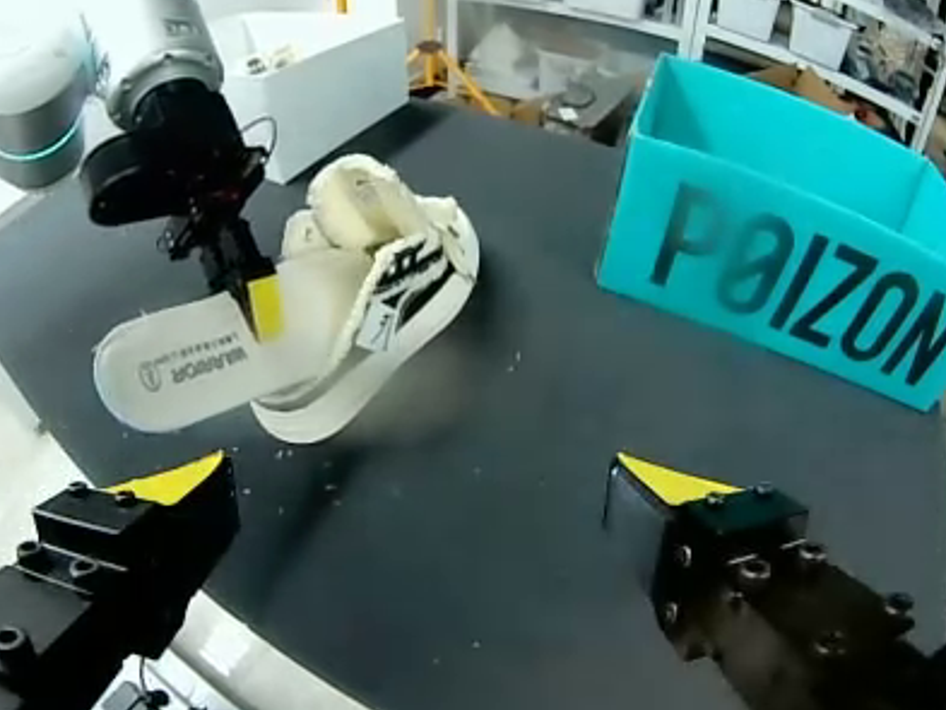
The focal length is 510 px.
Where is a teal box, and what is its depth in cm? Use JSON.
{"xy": [773, 222], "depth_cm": 31.9}
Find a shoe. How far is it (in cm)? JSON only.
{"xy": [415, 239], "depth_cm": 35.6}
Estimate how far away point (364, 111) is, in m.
0.69
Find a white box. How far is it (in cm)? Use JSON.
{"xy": [345, 78], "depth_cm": 62.4}
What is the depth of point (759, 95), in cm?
48.2
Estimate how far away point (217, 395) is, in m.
0.28
